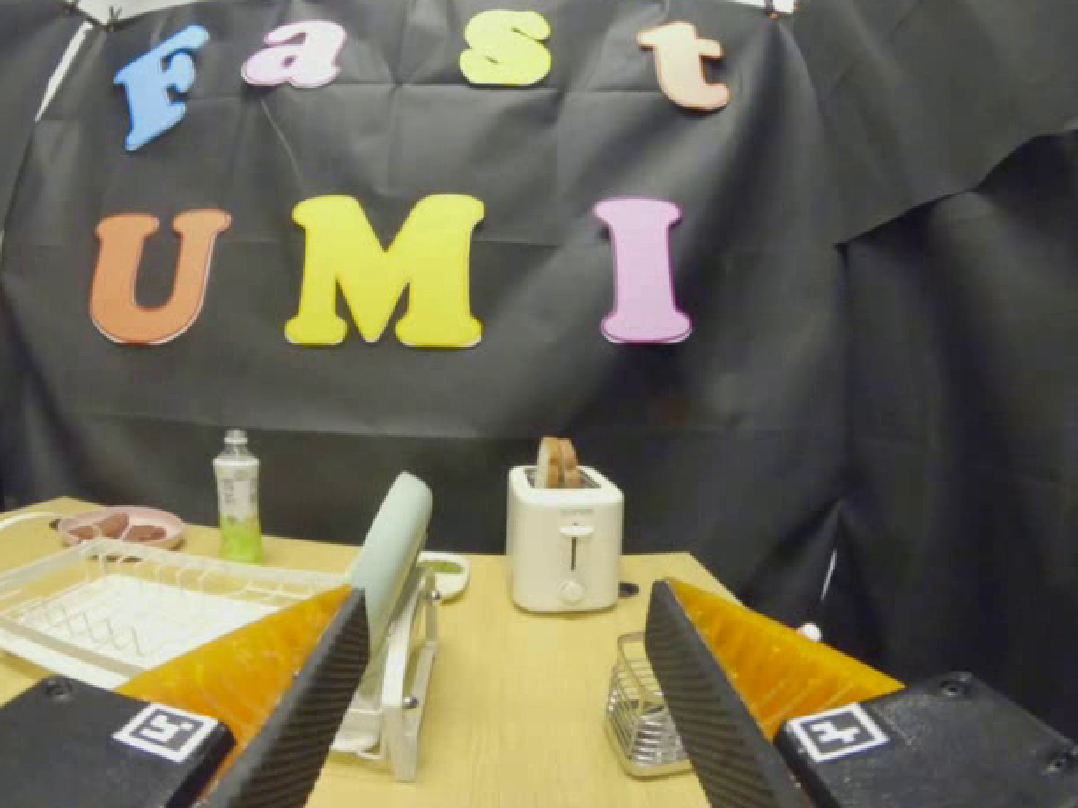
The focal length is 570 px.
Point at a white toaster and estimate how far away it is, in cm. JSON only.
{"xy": [564, 541], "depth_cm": 57.2}
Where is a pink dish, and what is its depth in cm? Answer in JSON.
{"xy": [122, 527], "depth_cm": 67.0}
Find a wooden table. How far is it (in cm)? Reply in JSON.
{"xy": [518, 778], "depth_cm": 26.6}
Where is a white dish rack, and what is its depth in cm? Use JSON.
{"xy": [129, 611], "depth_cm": 40.1}
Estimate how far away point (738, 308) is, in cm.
95.6
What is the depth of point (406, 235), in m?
0.921
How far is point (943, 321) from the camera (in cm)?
64.6
